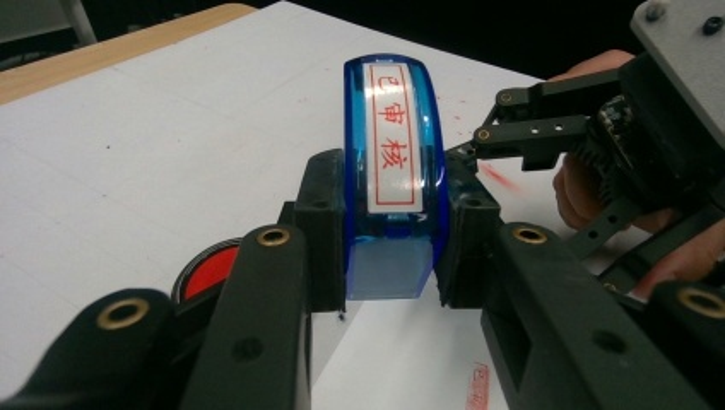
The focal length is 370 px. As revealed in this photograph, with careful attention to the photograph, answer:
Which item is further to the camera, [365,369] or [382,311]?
[382,311]

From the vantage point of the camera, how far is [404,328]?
0.202 meters

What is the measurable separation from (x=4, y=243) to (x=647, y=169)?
0.329 meters

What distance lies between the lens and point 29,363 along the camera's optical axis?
0.555 feet

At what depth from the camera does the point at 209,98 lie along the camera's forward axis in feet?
1.122

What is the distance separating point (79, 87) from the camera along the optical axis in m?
0.330

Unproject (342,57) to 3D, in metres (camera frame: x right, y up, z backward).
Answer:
(-0.024, 0.175, -0.437)

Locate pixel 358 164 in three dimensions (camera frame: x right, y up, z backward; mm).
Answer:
(-1, 10, -92)

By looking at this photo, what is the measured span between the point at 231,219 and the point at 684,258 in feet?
0.783

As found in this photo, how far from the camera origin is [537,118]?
0.602 feet

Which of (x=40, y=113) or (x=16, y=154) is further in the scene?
(x=40, y=113)

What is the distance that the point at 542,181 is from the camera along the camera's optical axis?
31.0cm

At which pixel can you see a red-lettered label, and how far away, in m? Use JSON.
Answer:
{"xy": [394, 175], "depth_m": 0.090}

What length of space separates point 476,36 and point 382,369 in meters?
0.513

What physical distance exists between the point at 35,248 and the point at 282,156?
16.3 cm

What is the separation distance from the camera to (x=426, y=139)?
0.094 m

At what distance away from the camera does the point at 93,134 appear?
0.288m

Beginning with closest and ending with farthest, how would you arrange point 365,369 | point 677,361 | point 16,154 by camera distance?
point 677,361, point 365,369, point 16,154
